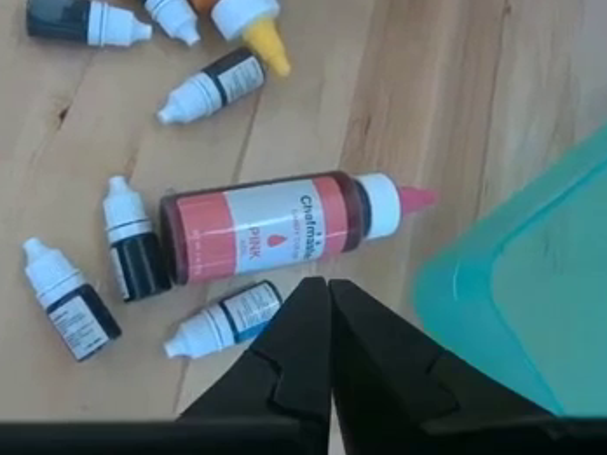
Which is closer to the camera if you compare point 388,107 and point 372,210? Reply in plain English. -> Of point 388,107 and point 372,210, the camera is closer to point 372,210.
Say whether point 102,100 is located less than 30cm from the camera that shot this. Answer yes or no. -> yes
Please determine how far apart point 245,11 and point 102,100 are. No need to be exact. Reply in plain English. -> From point 245,11 to point 102,100 it is 7cm.
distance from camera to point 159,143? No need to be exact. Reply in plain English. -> From the lens, point 159,143 is about 24cm away.
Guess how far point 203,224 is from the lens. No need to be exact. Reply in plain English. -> Point 203,224 appears at a camera distance of 21cm.
